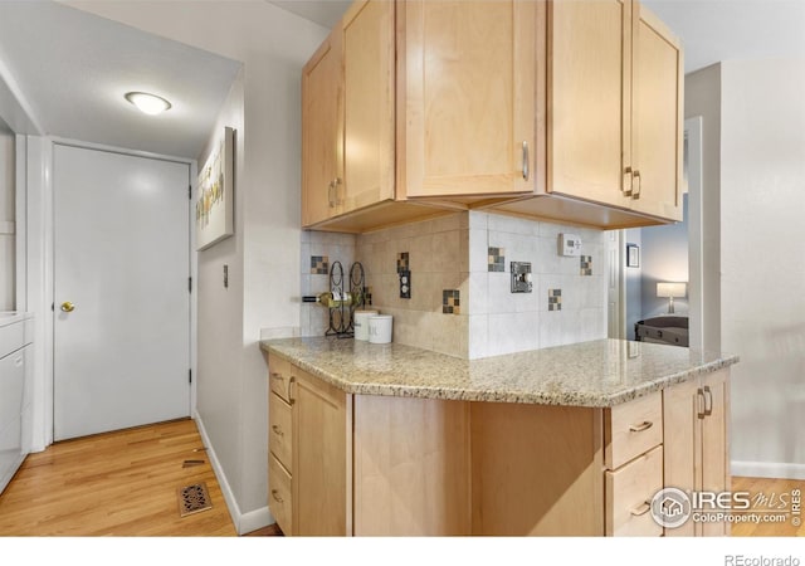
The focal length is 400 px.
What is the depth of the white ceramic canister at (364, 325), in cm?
182.2
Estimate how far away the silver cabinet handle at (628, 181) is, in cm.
143.1
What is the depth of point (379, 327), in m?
1.76
